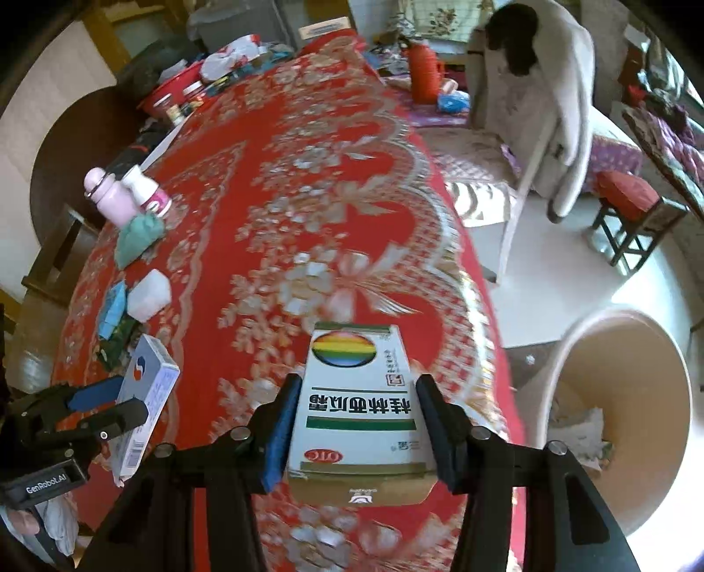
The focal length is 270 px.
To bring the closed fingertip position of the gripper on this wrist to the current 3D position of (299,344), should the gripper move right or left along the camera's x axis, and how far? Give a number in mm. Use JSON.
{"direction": "left", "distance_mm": 42}

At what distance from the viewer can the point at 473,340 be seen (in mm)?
173

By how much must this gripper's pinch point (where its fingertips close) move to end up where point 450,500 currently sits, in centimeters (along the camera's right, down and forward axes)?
(5.9, 7.8, 0.1)

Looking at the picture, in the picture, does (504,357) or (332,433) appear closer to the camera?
(332,433)

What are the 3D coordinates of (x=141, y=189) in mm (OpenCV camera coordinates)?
(-356, -208, 316)

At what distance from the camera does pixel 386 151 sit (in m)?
0.29

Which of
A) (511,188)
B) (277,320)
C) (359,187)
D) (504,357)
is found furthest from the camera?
(511,188)

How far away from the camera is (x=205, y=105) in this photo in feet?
1.99

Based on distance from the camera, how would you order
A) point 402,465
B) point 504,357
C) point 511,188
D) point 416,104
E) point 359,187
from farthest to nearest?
point 416,104 > point 511,188 > point 359,187 > point 504,357 > point 402,465

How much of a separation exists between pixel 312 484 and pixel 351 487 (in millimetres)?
13

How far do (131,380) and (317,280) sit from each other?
0.561ft

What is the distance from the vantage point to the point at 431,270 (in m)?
0.20

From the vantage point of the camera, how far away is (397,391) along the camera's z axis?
4.24 inches

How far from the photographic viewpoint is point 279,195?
0.958ft

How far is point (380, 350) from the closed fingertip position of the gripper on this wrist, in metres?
0.02

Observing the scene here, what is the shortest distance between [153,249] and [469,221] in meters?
0.72

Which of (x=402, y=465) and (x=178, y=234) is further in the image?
(x=178, y=234)

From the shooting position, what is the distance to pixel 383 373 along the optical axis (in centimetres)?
11.7

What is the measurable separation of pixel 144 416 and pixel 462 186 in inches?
30.34

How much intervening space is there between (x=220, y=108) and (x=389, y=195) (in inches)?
29.49

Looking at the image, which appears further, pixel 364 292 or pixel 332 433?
pixel 364 292

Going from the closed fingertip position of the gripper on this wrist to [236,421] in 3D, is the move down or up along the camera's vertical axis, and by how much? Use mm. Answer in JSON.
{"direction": "down", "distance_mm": 47}

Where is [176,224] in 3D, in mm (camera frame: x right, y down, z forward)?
(-273, -137, 338)

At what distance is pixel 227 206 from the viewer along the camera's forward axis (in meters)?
0.31

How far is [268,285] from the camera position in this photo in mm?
233

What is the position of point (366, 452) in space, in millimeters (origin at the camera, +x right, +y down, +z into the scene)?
(4, 46, 82)

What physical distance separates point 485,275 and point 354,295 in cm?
95.5
